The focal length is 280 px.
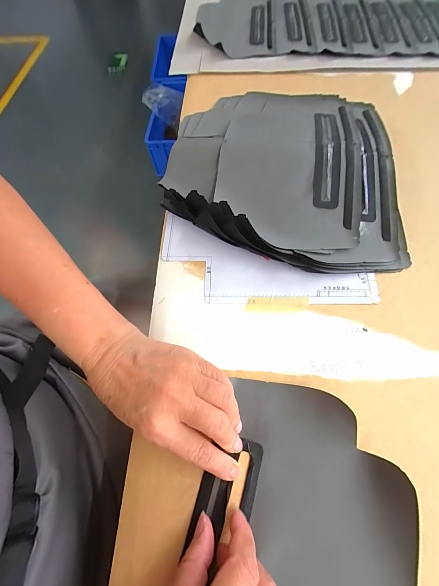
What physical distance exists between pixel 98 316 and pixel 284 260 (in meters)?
0.201

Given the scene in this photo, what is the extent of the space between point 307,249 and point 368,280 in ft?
0.250

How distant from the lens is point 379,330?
294 mm

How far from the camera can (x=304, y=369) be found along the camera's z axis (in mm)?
277

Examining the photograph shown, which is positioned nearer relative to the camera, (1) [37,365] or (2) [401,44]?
(1) [37,365]

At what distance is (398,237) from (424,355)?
137mm

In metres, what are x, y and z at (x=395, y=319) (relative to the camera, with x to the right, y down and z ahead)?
(0.186, 0.028, 0.298)

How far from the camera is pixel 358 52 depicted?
524 mm

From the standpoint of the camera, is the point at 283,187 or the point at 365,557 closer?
the point at 365,557

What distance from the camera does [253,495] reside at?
9.16 inches

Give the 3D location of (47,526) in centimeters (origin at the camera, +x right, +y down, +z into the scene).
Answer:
(-13.5, 18.3, 22.1)

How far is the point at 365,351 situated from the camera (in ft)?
0.928

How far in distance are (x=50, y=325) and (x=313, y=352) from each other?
0.796 ft

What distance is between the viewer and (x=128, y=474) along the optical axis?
24.3 cm

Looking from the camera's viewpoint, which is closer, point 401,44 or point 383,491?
point 383,491

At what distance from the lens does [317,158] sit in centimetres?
35.2

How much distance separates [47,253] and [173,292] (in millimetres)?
130

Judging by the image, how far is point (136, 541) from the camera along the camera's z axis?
8.84 inches

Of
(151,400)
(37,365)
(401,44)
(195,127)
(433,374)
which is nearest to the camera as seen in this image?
(151,400)

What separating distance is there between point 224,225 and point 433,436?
0.906 ft

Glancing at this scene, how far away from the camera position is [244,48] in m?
0.552

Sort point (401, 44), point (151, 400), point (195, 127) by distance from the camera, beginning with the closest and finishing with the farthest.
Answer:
point (151, 400)
point (195, 127)
point (401, 44)

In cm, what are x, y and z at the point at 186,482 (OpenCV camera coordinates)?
(-2.8, 16.0, 23.8)
